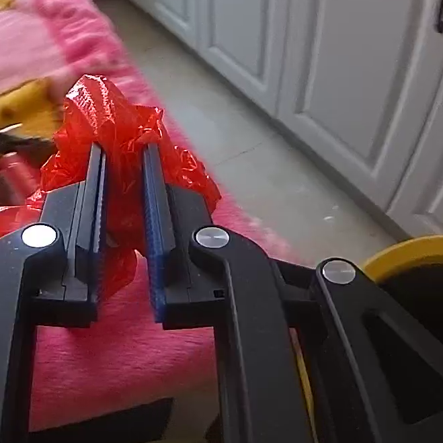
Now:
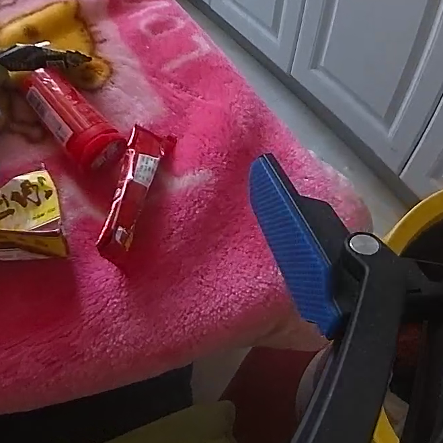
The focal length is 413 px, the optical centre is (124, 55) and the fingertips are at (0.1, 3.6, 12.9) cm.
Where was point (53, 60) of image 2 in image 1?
[20, 145]
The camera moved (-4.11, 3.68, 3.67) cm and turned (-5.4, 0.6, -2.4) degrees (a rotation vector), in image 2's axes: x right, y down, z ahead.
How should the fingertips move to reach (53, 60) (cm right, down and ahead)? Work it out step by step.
Same point in image 1: (20, 145)
Lens distortion: too large to triangulate
Depth by eye ≈ 30.7 cm
Right of the camera = (x − centre x) × depth / focal length = (53 − 124) × 30.7 / 413 = -5.3 cm
Down from the camera = (y − centre y) × depth / focal length = (60 − 55) × 30.7 / 413 = 0.4 cm
Offset = (right, down, depth) − fingertips = (-5.3, 0.4, 30.7) − (0.1, 3.6, 12.9) = (-5.4, -3.2, 17.8) cm
Between the fingers? no
